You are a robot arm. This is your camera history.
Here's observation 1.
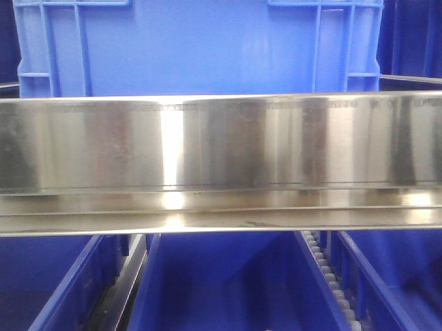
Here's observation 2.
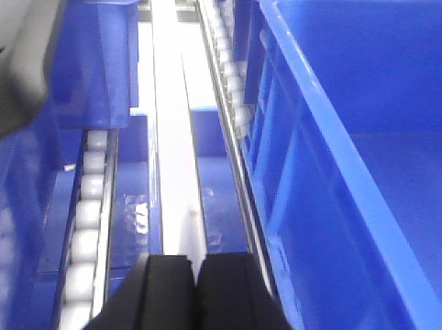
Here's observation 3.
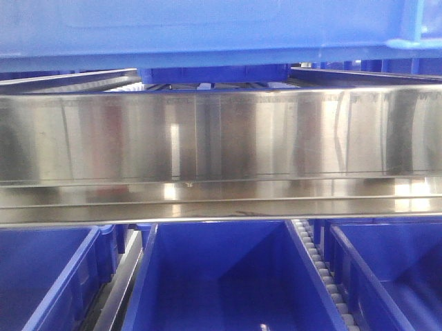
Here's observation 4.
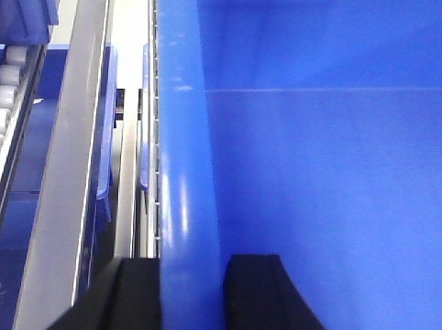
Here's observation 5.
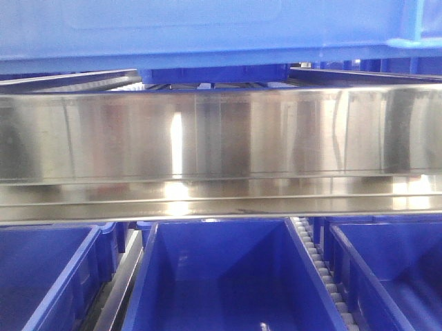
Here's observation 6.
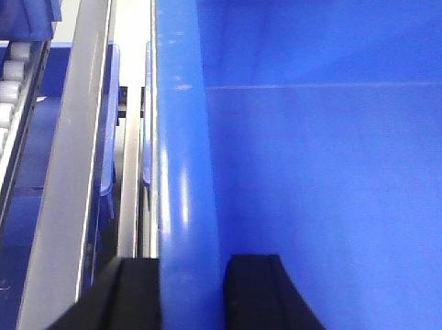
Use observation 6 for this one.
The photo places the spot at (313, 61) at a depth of 13.3 inches.
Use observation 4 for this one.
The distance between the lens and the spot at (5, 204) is 16.5 inches.
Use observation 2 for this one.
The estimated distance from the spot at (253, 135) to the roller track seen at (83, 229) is 7.8 inches.
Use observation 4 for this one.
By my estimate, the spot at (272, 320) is 3.5 inches from the camera.
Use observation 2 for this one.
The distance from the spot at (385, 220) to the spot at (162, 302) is 6.3 inches.
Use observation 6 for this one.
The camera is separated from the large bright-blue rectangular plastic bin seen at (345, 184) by 11.9 inches.
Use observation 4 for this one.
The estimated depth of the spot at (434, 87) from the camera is 14.1 inches.
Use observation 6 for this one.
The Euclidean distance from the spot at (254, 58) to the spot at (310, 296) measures 6.6 inches.
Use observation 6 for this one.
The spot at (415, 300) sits 10.8 inches from the camera.
